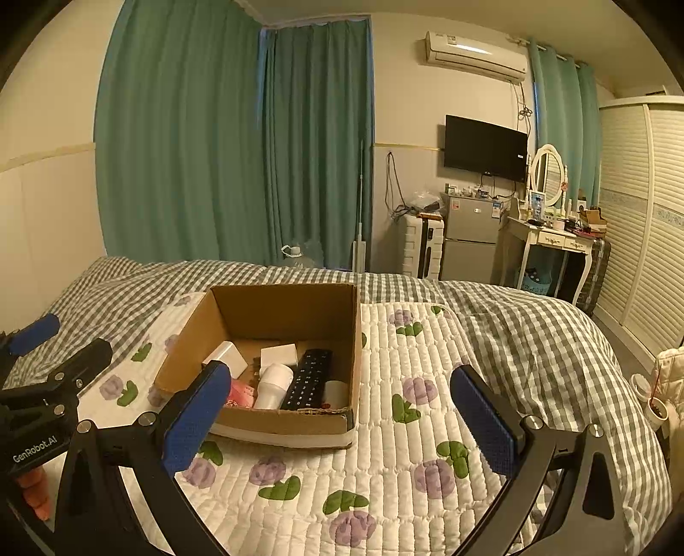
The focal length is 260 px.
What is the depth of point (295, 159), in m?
2.022
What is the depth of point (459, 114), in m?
1.606
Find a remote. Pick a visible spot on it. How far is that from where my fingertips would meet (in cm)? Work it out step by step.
Where the fingertips would meet: at (344, 360), depth ≈ 12.9 cm
Remote: at (305, 392), depth ≈ 29.5 cm
Forward = object depth − fingertip depth = 29.5 − 12.9 = 16.6 cm
Right of the fingertips ≈ -4.5 cm
Down from the fingertips ≈ 8.9 cm
Distance = √(forward² + right² + down²) = √(16.6² + (-4.5)² + 8.9²) = 19.4 cm
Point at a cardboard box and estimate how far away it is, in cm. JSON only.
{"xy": [305, 315], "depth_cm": 38.3}
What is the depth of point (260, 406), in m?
0.286
